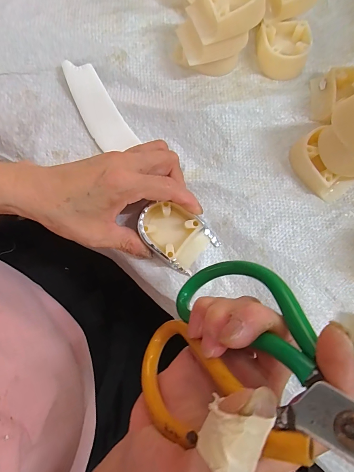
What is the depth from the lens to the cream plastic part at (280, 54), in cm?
27.5
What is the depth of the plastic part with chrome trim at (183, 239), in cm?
24.3
